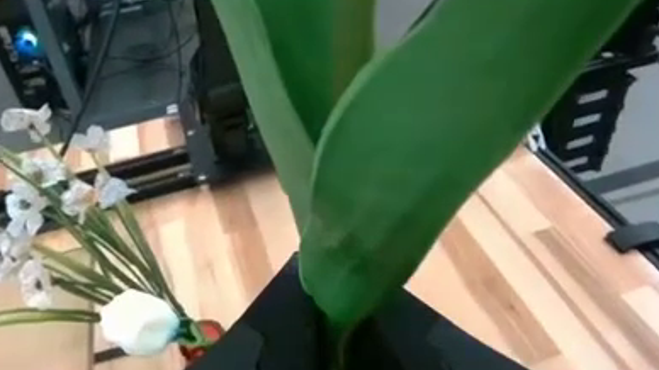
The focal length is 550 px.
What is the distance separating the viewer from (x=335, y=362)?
0.090 meters

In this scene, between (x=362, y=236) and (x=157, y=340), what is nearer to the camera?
(x=362, y=236)

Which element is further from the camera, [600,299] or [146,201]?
[146,201]

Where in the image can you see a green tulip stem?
(352, 72)

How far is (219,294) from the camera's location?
23.24 inches

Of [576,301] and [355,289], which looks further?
[576,301]

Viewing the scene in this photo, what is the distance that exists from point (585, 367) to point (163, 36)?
8.173 feet

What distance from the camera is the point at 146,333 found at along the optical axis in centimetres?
28.6

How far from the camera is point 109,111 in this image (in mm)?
2137

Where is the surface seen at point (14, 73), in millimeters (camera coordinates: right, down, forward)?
(-1415, -500, 2336)

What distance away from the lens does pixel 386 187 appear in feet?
0.242

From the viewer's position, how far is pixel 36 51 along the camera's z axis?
2.272 m

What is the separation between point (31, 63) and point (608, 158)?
2348 mm

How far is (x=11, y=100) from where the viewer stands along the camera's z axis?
2.559 meters

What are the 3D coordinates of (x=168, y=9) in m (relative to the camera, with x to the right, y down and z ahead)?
(-0.845, -0.923, 2.811)

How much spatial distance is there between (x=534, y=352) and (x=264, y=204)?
1.134 feet

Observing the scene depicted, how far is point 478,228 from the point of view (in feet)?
2.101

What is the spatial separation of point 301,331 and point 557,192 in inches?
26.05
